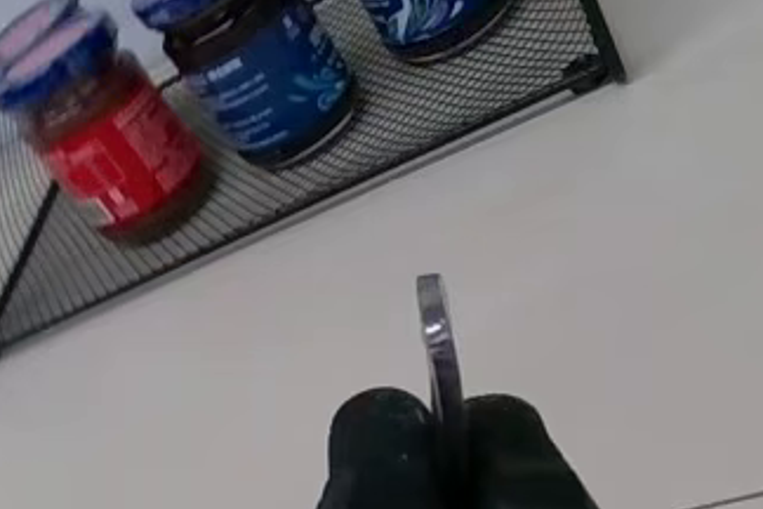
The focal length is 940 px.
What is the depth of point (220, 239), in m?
0.351
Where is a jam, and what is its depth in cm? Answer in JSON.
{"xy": [248, 48], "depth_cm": 33.7}
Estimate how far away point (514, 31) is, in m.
0.349
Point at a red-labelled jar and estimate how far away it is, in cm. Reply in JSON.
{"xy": [118, 149], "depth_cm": 36.3}
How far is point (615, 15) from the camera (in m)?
0.322
